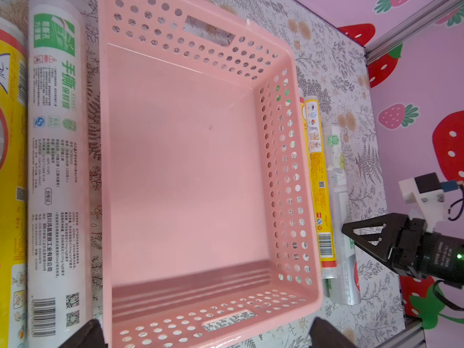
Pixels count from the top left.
Q: If the image were rotated a full 360 degrees, which side would the outer white roll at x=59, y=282 be on, left or right?
A: left
Q: Scanning the image from right to left, would you reach the outer white roll before or after the gripper?
A: after
